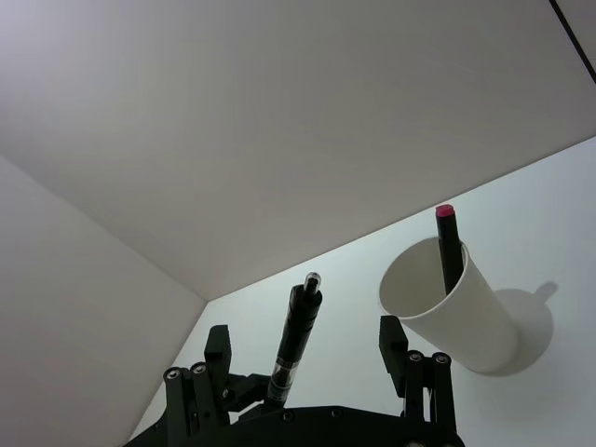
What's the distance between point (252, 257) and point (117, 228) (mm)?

359 mm

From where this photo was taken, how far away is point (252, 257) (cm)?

81.6 cm

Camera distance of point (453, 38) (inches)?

15.6 in

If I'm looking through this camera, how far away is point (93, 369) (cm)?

80.2 cm

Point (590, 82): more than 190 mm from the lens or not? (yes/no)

yes

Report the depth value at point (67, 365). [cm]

76.6 cm

